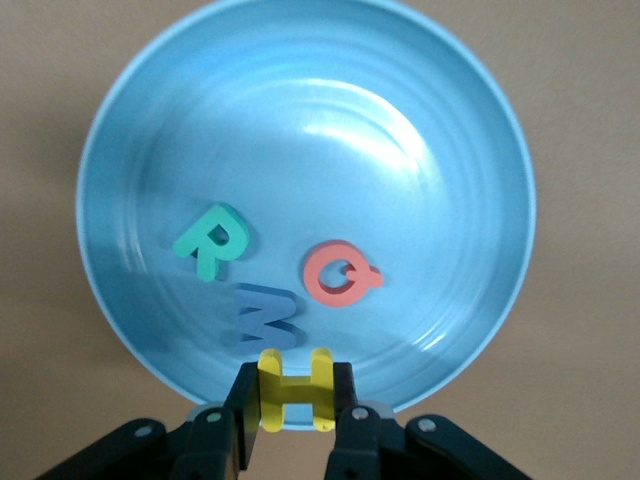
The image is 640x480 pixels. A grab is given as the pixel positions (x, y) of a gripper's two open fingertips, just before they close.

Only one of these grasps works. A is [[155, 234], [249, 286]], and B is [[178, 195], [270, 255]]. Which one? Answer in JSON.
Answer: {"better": "B", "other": "blocked"}

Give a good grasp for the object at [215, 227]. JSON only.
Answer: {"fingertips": [[178, 204], [250, 274]]}

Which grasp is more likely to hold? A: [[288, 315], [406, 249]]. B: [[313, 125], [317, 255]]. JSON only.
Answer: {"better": "A", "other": "finger_hits_object"}

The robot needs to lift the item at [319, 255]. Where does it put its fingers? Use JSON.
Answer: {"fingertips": [[338, 327], [341, 211]]}

